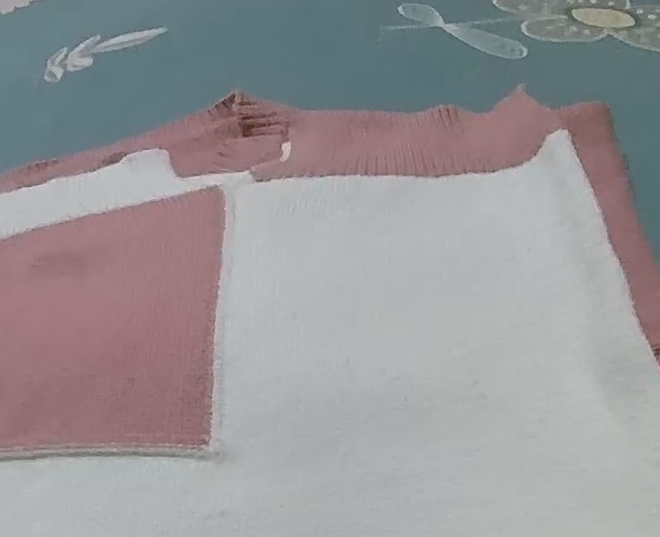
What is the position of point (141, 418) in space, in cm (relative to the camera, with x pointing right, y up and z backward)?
(-5.8, -4.6, -19.4)

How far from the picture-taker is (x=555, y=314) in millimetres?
201

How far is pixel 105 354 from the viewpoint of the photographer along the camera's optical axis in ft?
0.699

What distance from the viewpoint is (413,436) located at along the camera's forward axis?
0.589ft

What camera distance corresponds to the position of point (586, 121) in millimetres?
271

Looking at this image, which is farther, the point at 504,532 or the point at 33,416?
the point at 33,416

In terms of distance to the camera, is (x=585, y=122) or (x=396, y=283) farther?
(x=585, y=122)

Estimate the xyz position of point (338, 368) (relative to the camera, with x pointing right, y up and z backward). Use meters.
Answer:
(0.003, -0.030, -0.198)

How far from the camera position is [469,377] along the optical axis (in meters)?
0.191

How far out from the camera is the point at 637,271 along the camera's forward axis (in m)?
0.214

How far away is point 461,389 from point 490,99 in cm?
21.0

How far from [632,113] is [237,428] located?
27.4 centimetres

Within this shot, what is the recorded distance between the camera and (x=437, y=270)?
0.730 feet

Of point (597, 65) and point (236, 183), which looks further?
point (597, 65)

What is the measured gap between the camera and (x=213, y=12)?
53.0 cm

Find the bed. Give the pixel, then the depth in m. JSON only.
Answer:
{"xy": [288, 23], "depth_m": 0.478}

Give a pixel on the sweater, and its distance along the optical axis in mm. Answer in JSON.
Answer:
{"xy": [288, 355], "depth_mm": 203}

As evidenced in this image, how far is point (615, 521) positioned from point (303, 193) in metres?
0.167

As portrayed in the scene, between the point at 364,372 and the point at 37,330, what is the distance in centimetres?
12.3
